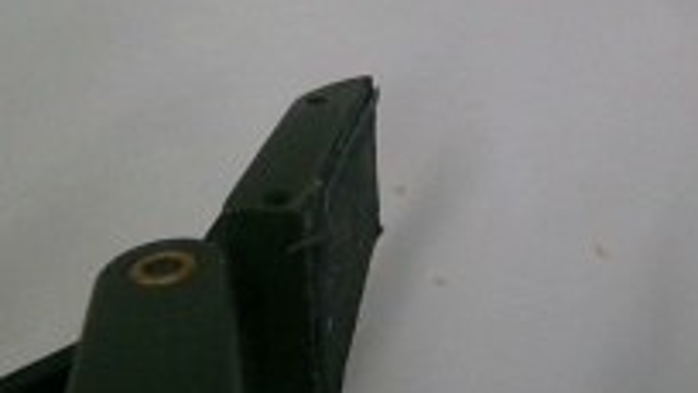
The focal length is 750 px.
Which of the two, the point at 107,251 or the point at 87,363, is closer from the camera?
the point at 87,363

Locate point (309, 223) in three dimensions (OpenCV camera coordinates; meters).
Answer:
(-0.003, 0.002, 0.073)

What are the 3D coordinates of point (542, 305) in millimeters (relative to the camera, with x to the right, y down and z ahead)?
(40, 23, 153)

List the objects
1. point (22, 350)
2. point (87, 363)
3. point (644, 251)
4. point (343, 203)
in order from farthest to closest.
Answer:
point (644, 251), point (22, 350), point (343, 203), point (87, 363)

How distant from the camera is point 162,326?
0.07 metres

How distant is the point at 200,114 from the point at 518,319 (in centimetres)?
7.7

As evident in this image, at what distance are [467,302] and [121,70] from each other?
8.5 cm

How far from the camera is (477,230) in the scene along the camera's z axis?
0.516 ft

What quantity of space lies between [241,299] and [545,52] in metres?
0.12

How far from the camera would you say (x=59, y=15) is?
0.16 metres

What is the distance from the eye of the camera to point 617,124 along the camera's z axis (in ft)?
0.56

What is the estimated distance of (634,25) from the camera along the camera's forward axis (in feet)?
0.60

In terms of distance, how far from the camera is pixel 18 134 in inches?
5.98

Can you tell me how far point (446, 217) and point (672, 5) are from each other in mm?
92

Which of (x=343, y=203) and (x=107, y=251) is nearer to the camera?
(x=343, y=203)

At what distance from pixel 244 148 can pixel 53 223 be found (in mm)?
37

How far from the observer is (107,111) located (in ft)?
0.51

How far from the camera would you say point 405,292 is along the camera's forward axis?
0.15 m

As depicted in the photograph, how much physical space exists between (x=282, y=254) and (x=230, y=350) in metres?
0.01

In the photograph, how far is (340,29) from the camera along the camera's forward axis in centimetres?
17.0

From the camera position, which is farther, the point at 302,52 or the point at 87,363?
the point at 302,52

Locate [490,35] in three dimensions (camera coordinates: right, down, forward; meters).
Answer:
(0.034, -0.039, 0.175)

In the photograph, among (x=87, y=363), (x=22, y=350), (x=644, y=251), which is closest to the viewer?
(x=87, y=363)
